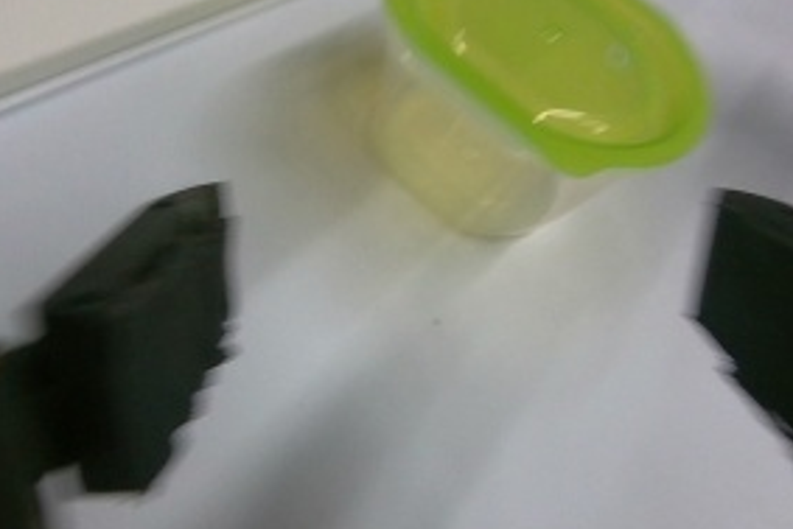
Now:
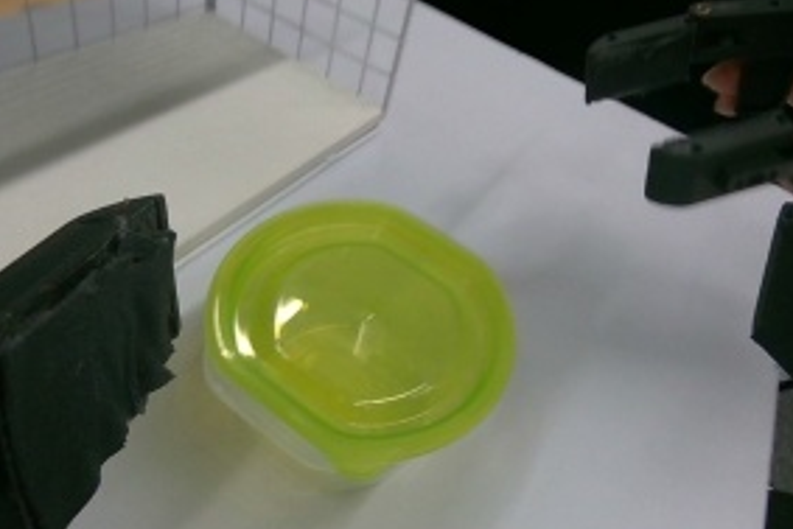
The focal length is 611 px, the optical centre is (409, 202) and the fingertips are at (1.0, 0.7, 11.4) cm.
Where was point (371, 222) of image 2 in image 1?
out of view
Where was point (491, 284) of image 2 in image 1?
[674, 40]
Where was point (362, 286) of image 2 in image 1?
[539, 14]
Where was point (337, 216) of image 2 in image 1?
out of view
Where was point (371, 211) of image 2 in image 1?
out of view
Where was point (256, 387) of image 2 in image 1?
[447, 63]
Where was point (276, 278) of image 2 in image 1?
out of view
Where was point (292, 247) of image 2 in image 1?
out of view
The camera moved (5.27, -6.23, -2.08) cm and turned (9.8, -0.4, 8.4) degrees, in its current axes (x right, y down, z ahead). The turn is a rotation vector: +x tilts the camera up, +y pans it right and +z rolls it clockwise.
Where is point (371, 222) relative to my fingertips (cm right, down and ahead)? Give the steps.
Same point in image 1: out of view, so can't triangulate
Depth ≈ 24.2 cm
Right of the camera = (x - centre x) * depth / focal length = (371 - 409) * 24.2 / 611 = -1.5 cm
Down from the camera = (y - centre y) * depth / focal length = (222 - 202) * 24.2 / 611 = 0.8 cm
Offset = (right, down, depth) - fingertips = (-1.5, 0.8, 24.2) - (1.0, 0.7, 11.4) = (-2.5, 0.1, 12.8) cm
Between the fingers? no
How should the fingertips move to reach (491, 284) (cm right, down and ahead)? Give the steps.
Same point in image 1: (674, 40)
Lens distortion: small
Without the rotation = (674, 40) rotated by (-9.8, 0.4, -8.4) degrees = (652, 112)
Parallax in y = 112 - 284 = -172 px
Pixels from centre = 112 - 202 = -90 px
Depth = (focal length * move down - pixels from centre * move ahead) / parallax = (611 * (-6.23) - (-90) * (-2.08)) / (-172) = (-3806.53 - 187.2) / (-172) = -3993.73 / (-172) = 23.2 cm
Right of the camera = (x - centre x) * depth / focal length = (491 - 409) * 23.2 / 611 = 3.1 cm
Down from the camera = (y - centre y) * depth / focal length = (284 - 202) * 23.2 / 611 = 3.1 cm
Offset = (right, down, depth) - fingertips = (3.1, 3.1, 23.2) - (1.0, 0.7, 11.4) = (2.1, 2.4, 11.8) cm
Between the fingers? no
